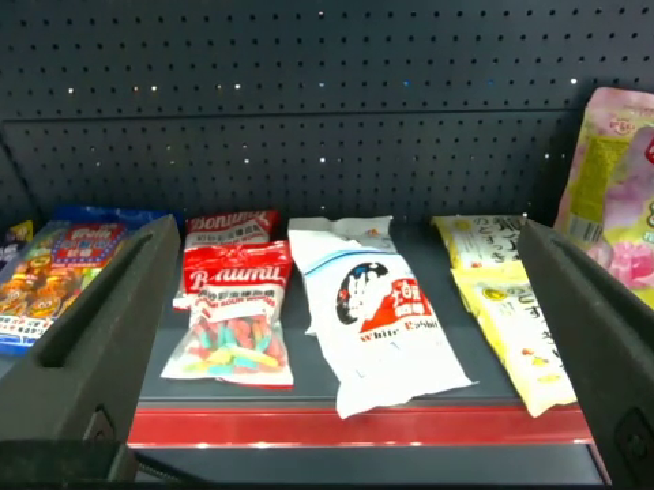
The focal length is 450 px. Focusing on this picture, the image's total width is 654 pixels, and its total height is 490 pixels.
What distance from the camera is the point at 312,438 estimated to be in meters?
0.451

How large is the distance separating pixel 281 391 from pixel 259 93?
13.50 inches

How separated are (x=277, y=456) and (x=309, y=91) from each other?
0.412 meters

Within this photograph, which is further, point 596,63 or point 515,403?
point 596,63

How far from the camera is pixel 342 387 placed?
0.425m

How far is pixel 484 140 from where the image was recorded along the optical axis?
59.0 cm

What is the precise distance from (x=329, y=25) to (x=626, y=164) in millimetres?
356

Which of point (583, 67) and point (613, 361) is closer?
point (613, 361)

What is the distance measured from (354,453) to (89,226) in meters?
0.439

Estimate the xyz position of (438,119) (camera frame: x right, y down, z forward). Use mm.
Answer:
(138, -156, 570)

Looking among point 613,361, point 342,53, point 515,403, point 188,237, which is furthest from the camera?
point 188,237

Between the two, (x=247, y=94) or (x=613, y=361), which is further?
(x=247, y=94)

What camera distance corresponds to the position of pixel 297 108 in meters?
0.555

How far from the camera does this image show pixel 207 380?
44.7 centimetres

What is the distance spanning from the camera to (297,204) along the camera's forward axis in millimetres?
643

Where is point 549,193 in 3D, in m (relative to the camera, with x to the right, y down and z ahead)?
(0.314, -0.071, 0.646)

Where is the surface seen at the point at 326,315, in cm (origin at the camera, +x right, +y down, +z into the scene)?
(-0.1, 7.5, 47.5)

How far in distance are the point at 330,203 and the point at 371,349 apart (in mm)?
260

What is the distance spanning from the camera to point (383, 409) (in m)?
0.436

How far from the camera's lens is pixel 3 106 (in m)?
0.543

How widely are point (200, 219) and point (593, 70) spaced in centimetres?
52.7

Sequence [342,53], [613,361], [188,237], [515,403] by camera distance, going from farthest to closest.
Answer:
[188,237] > [342,53] > [515,403] > [613,361]

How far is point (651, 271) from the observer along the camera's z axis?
0.492 metres
